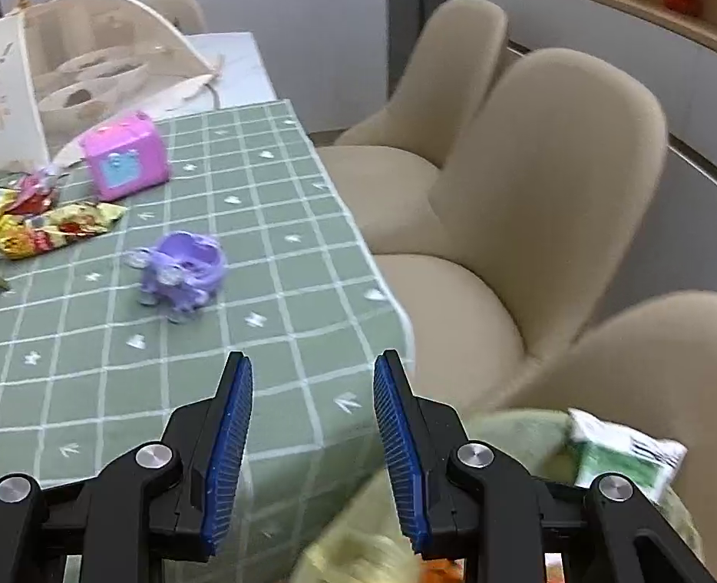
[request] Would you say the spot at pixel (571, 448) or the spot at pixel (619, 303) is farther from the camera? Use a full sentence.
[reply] Comparing the spot at pixel (619, 303) and the spot at pixel (571, 448), the more distant object is the spot at pixel (619, 303).
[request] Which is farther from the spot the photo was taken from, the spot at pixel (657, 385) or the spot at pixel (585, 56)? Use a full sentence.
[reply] Given the spot at pixel (657, 385) and the spot at pixel (585, 56), the farther one from the lens is the spot at pixel (585, 56).
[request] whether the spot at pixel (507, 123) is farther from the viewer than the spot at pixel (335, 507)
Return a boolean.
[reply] True
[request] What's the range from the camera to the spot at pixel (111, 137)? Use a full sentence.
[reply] The estimated depth of the spot at pixel (111, 137) from the camera is 462 mm.
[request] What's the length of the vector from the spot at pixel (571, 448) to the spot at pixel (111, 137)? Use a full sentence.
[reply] The spot at pixel (111, 137) lies at a distance from the spot at pixel (571, 448) of about 530 mm.
